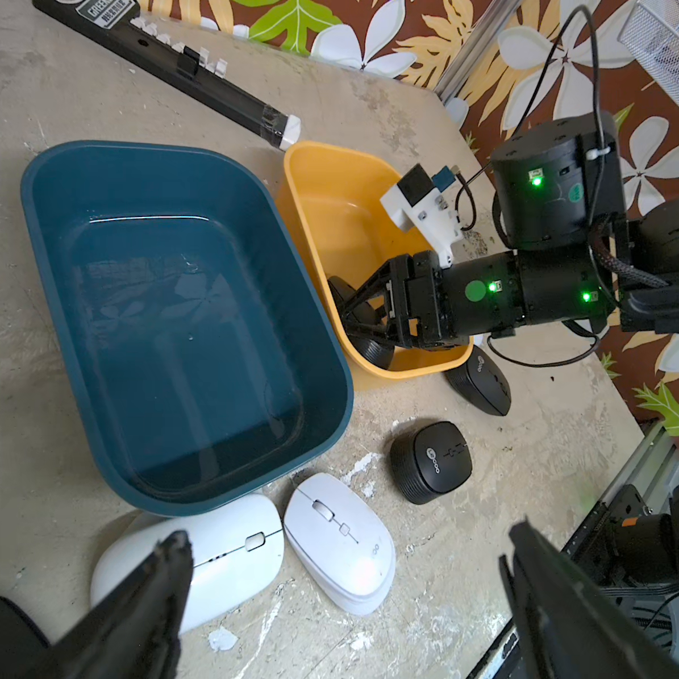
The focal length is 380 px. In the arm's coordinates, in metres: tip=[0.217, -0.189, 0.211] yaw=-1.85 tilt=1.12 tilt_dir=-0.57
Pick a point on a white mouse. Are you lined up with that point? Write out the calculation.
White mouse: at (224, 549)
Going straight down, the gripper lands at: (209, 578)
Offset right in the image: about 0.006 m
Offset up in the image: about 0.014 m
Image right, in the arm's axes = (cos(yaw), sin(yaw)) = (cos(-1.85), sin(-1.85)) = (-0.276, -0.961)
Image up, in the arm's axes = (-sin(yaw), cos(yaw)) = (0.961, -0.276)
Move = offset right * image right + offset up * image up = 0.006 * (-0.276, -0.961) + 0.014 * (0.961, -0.276) = (0.012, -0.010) m
Goal = tip + move = (0.217, -0.189) + (0.012, -0.010) = (0.229, -0.199) m
Length of the move = sqrt(0.012^2 + (-0.010)^2) = 0.016 m
Lined up (within 0.02 m)? 0.016 < 0.02, so yes
